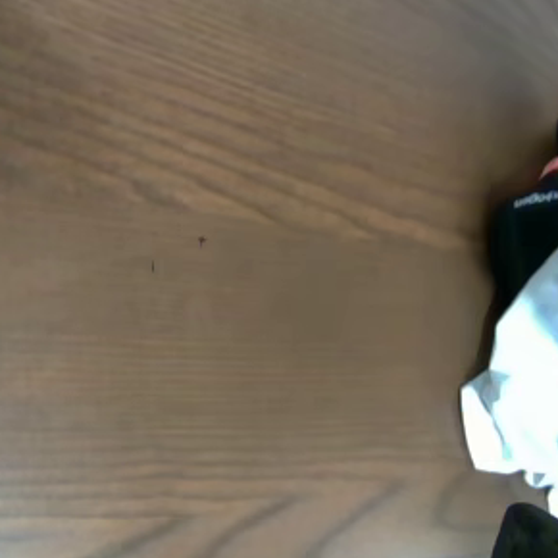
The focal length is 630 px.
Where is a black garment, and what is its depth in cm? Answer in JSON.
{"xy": [539, 218], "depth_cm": 52.1}
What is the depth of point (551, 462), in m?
0.522
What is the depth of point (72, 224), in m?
0.333
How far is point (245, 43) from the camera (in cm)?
40.3
